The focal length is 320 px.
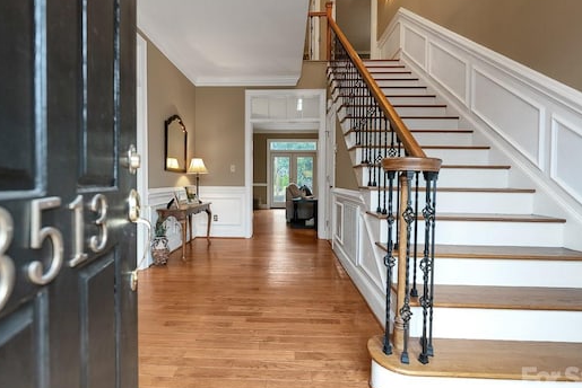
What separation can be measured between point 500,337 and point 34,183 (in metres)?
2.00

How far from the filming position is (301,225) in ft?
23.2

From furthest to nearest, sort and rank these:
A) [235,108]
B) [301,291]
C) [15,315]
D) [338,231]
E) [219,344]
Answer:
[235,108]
[338,231]
[301,291]
[219,344]
[15,315]

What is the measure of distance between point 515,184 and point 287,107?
3.83m

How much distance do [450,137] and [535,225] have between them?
122cm

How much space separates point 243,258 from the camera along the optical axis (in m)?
3.89

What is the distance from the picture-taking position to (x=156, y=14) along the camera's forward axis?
10.2ft

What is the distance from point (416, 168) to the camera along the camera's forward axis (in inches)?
57.2

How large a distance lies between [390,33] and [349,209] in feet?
12.6

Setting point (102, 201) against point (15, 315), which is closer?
point (15, 315)

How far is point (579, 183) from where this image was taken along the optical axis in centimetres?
204

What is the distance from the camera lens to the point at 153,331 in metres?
2.04

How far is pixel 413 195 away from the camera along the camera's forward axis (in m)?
2.42

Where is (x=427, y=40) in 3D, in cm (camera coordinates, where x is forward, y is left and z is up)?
(410, -172, 196)

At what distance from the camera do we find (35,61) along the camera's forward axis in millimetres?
462

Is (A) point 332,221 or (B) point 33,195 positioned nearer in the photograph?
(B) point 33,195

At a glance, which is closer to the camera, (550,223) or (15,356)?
(15,356)

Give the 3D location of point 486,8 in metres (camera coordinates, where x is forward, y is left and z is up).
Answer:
(2.96, -1.77, 1.69)

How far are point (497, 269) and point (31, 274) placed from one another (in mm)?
2167

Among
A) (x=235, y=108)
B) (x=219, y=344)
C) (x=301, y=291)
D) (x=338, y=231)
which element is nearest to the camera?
(x=219, y=344)

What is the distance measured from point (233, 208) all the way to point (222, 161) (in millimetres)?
792

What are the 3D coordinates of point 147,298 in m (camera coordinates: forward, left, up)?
(2.57, 1.19, -0.86)

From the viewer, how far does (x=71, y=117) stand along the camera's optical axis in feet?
1.85
